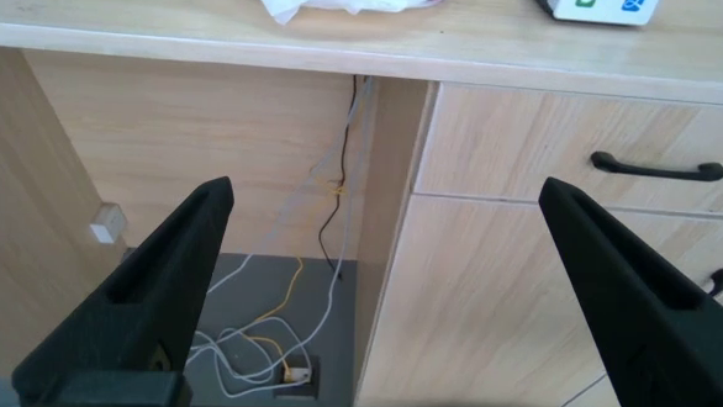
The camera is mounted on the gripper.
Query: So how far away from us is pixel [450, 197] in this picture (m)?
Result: 0.429 metres
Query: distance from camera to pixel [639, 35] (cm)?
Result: 38.3 centimetres
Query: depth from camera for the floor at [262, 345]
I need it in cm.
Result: 109.9 centimetres
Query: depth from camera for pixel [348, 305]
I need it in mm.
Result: 1192 millimetres
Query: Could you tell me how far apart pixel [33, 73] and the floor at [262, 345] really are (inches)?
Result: 32.4 inches
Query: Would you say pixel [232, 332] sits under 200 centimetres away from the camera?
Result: yes
